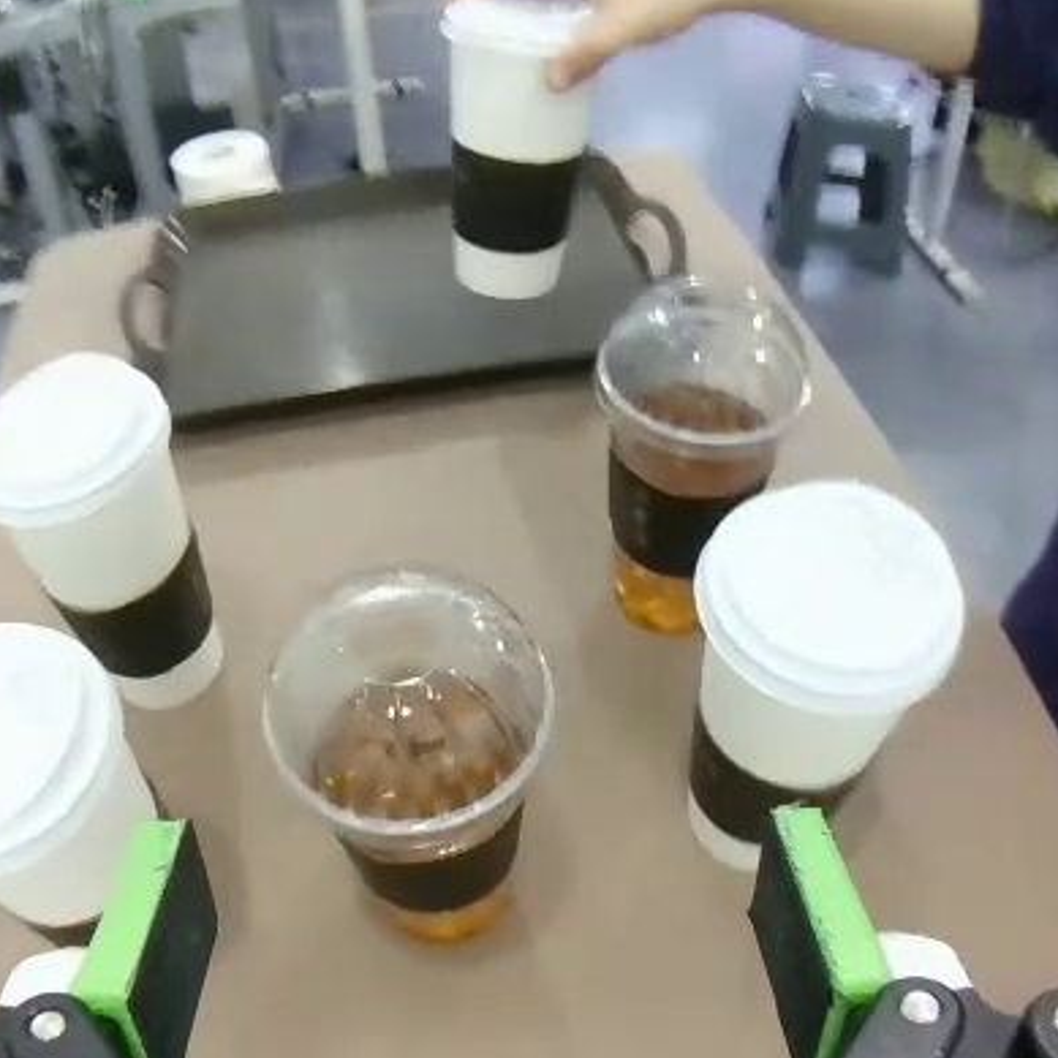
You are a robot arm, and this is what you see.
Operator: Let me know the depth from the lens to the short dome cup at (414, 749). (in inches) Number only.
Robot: 11.1
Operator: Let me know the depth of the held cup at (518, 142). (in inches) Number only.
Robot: 19.1
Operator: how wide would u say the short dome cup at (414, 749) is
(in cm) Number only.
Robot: 8.3
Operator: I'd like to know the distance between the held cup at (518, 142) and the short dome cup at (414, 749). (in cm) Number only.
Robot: 34.2
